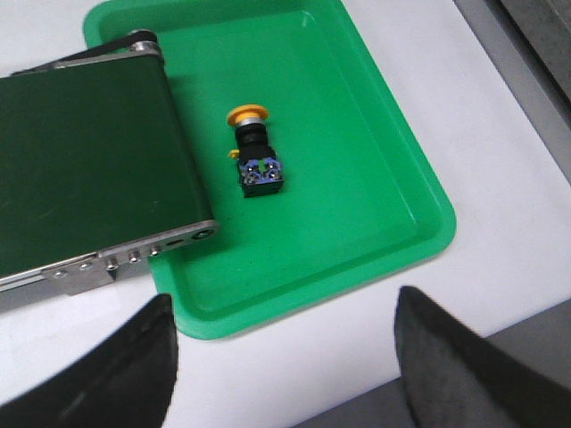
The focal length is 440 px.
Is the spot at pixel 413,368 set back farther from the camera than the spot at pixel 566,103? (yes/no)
No.
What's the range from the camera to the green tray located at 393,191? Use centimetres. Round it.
Approximately 42 cm.
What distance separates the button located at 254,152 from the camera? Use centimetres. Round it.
Approximately 38 cm.
